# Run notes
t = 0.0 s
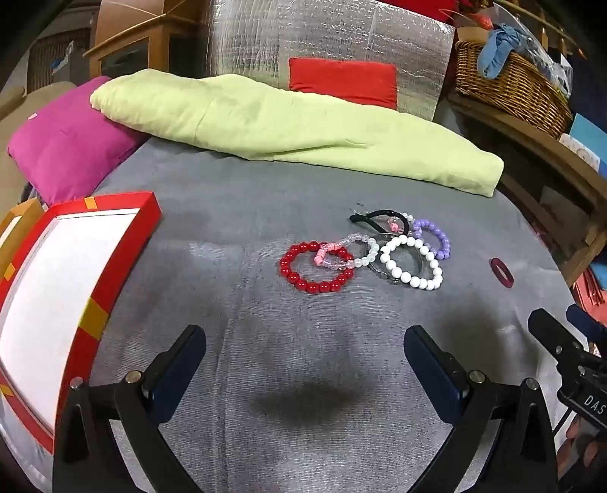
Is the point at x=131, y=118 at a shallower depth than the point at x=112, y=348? no
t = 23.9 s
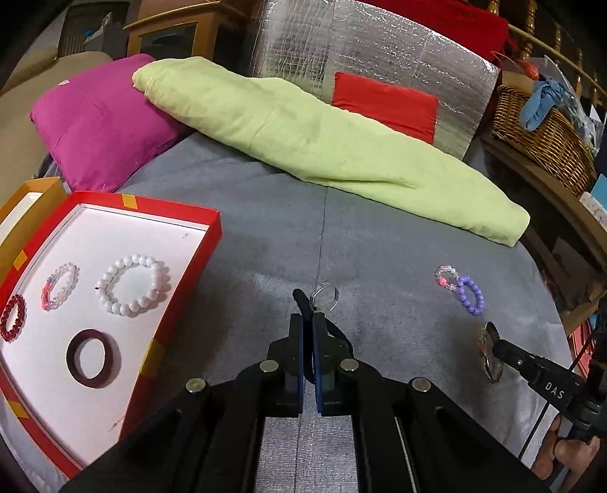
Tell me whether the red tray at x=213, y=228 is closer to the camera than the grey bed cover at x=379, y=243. yes
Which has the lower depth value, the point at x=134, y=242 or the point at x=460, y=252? the point at x=134, y=242
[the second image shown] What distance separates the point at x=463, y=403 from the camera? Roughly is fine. 149 mm
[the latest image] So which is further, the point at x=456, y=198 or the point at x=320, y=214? the point at x=456, y=198
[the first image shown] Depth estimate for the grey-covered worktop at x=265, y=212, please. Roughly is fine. 258 mm
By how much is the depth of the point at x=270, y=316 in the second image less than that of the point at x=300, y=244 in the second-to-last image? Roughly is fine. 30 mm
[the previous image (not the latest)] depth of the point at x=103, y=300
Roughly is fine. 134 mm
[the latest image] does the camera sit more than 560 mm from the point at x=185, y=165 no
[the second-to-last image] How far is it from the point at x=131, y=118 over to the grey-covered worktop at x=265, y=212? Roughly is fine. 333 mm
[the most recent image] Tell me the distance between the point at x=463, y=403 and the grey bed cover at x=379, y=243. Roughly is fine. 215 mm
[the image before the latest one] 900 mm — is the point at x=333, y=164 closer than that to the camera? yes
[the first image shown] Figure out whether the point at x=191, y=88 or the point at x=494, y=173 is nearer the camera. the point at x=191, y=88
